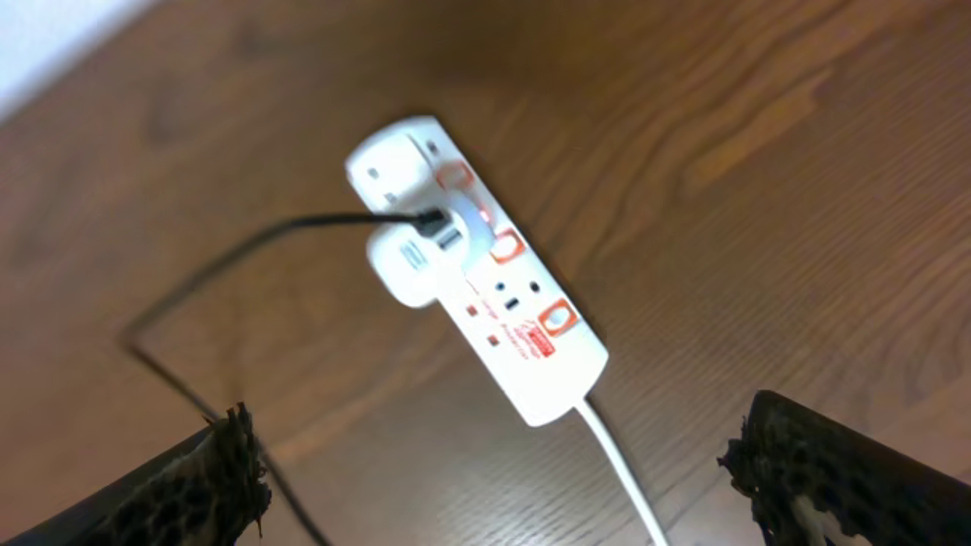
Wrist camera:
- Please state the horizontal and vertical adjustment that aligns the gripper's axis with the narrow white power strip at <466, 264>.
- Left: 0.4 inches; down: 1.7 inches.
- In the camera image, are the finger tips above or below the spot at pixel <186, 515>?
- Above.
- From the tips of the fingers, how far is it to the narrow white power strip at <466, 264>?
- 7.5 inches.
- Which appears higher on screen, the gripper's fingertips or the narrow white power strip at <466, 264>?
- The narrow white power strip at <466, 264>.
